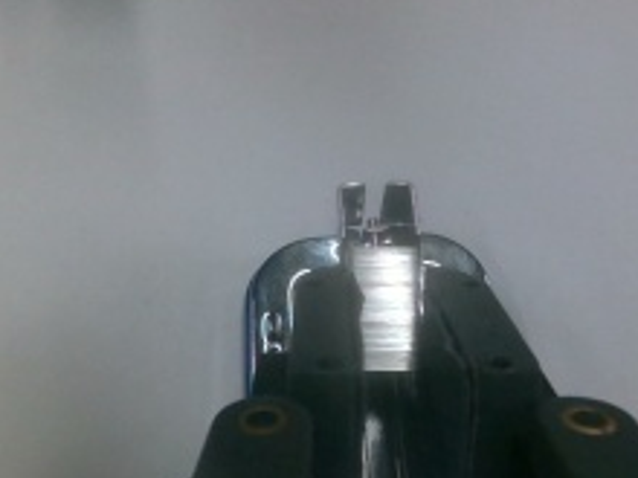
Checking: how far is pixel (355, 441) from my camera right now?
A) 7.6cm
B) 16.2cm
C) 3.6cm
A)
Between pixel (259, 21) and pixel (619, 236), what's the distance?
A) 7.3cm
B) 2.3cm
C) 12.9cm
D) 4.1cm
C)
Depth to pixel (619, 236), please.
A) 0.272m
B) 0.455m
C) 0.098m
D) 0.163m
D)
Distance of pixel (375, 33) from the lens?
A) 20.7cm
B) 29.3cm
A)
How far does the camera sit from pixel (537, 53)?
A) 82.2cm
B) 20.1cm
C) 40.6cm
B)
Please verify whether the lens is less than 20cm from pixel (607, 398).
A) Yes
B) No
A)
